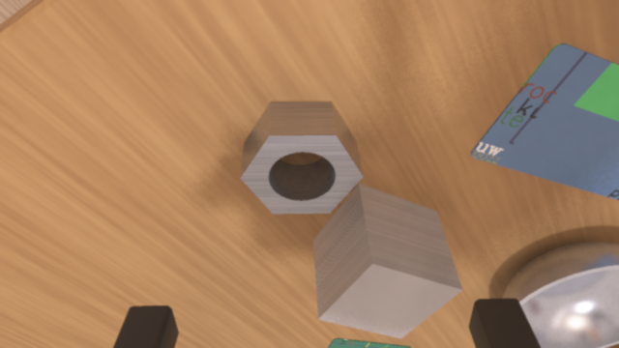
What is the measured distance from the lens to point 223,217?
211 millimetres

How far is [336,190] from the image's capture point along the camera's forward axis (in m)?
0.173

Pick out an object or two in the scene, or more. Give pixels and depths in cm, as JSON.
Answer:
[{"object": "bowl", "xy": [573, 301], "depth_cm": 26.1}, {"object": "nut", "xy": [305, 180], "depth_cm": 18.4}, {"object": "block", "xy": [382, 264], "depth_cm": 17.1}, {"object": "card", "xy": [562, 124], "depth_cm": 18.1}]

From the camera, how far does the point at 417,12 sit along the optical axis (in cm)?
14.9

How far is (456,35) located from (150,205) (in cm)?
14.2

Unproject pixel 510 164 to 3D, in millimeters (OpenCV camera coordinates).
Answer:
(84, -4, 195)

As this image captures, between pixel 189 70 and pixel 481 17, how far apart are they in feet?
0.323

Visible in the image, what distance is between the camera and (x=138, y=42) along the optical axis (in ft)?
0.498

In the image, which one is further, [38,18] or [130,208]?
[130,208]

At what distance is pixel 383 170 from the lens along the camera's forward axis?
0.195m

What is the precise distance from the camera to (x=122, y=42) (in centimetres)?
15.2

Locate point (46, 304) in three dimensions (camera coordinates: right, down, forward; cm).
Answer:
(-14.3, 7.1, 25.3)

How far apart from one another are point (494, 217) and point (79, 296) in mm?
216

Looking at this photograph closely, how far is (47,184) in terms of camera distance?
193 mm

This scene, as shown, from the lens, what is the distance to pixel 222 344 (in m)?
0.291

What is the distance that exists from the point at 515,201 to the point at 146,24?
6.68 inches

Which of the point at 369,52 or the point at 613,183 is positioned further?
the point at 613,183

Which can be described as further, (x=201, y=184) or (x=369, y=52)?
(x=201, y=184)
